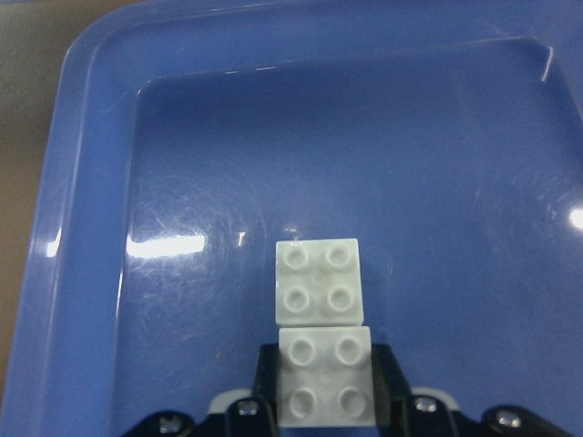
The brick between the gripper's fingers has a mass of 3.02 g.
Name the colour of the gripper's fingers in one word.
Black
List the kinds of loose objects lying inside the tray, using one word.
Bricks
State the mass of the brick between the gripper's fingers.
3.02 g
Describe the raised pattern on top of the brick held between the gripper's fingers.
two-by-two round studs
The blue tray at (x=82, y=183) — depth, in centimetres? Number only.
18.1
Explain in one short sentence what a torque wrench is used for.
A torque wrench tightens a bolt or nut to a set torque.
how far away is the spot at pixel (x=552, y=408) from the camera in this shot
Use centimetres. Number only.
15.1
